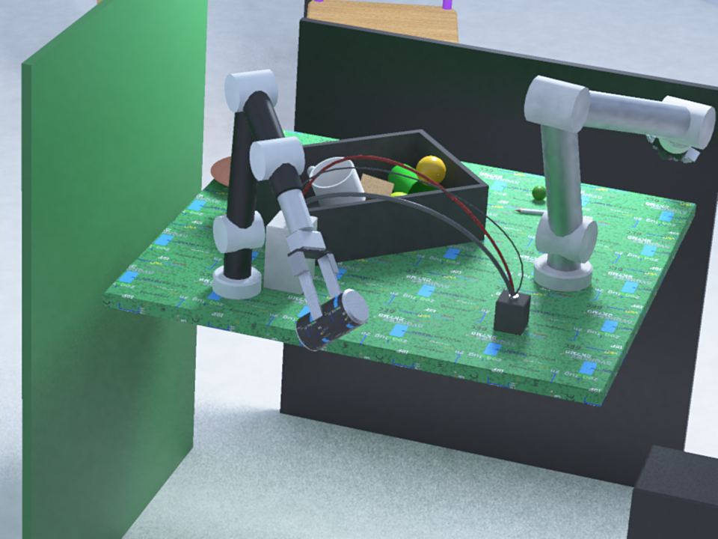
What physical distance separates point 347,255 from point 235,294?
0.288 metres

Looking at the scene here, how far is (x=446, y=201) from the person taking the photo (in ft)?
16.074

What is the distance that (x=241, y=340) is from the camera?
20.868 feet

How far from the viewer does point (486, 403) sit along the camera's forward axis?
19.175 feet

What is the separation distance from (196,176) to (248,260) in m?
0.884

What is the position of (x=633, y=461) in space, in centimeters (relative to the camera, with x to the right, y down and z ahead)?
(63.9, 44.7, 578.6)

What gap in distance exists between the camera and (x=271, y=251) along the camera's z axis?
469.0cm

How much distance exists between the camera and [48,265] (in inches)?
187.95

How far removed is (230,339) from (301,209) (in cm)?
202.3

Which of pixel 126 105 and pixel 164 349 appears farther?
pixel 164 349

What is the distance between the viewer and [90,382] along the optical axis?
5.116 meters

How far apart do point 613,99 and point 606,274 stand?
38.6 cm

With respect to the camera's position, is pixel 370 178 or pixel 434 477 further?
pixel 434 477

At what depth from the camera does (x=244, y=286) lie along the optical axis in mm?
4663

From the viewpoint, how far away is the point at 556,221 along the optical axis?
15.516 feet

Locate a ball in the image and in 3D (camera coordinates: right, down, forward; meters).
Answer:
(538, 192), at (0.373, -0.159, 5.152)

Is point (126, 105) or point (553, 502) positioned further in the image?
point (553, 502)

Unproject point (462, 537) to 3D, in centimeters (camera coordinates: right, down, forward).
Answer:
(23.3, 60.1, 557.4)
